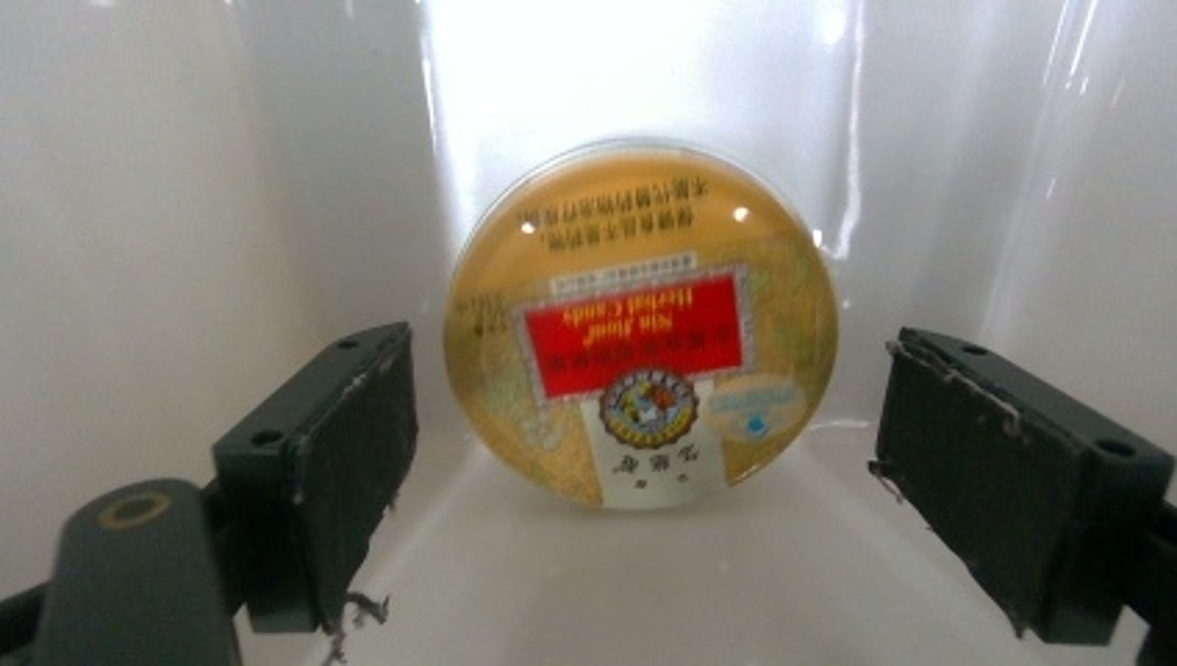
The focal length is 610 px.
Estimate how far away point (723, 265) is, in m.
0.105
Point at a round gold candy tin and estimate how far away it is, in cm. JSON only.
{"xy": [642, 312], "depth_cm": 10.8}
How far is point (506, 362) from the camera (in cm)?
11.3
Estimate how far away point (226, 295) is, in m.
0.134
